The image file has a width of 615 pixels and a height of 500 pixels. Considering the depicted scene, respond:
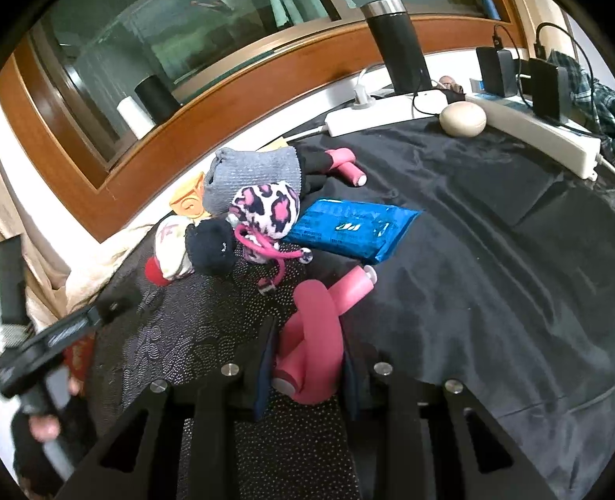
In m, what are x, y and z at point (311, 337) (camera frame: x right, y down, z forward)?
(0.002, 0.034, 0.091)

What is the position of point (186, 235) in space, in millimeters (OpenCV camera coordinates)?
(-114, -15, 207)

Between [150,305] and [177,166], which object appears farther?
[177,166]

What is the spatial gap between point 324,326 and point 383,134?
27.4 cm

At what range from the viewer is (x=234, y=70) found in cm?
39.3

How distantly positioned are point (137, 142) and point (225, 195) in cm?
41.4

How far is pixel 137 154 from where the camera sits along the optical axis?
37.2 centimetres

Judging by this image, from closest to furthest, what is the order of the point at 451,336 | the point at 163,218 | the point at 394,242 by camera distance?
the point at 451,336
the point at 394,242
the point at 163,218

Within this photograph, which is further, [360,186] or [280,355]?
[360,186]

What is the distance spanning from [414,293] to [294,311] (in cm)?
7.9

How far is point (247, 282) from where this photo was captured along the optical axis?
19.8 cm

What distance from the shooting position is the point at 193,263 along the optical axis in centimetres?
20.5

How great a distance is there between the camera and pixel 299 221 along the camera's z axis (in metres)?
0.186

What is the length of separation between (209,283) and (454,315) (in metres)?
0.208

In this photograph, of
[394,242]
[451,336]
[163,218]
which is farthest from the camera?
[163,218]

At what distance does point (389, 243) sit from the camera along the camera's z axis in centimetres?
14.1

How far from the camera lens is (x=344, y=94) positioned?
0.441 metres

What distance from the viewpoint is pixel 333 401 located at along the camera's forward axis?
10.7 cm

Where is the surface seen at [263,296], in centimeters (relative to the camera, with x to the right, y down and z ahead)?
(-3.3, 3.5, 18.0)

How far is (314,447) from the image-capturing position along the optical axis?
0.305 feet

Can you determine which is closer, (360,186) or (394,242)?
(394,242)

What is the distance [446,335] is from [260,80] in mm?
488

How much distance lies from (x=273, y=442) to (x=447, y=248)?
159mm
